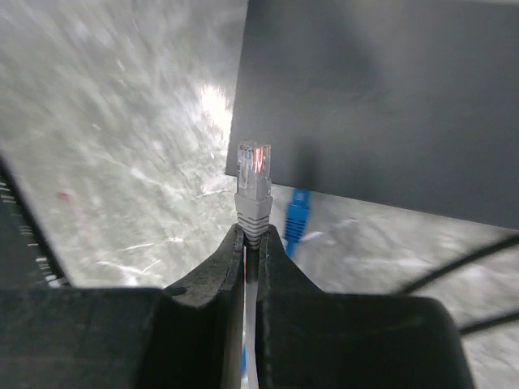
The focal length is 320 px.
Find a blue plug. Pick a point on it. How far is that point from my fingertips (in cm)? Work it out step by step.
Where the fingertips would meet: at (254, 232), depth ≈ 14.9 cm
Blue plug: at (298, 210), depth ≈ 18.1 cm
Ahead = object depth - fingertip depth = 18.1 - 14.9 = 3.2 cm
Right of the fingertips ≈ 2.4 cm
Down from the fingertips ≈ -0.9 cm
Straight-line distance = √(ahead² + right² + down²) = √(3.2² + 2.4² + (-0.9)²) = 4.1 cm
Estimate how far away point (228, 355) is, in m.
0.064
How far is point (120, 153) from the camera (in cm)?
21.5
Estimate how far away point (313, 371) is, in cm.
2.9
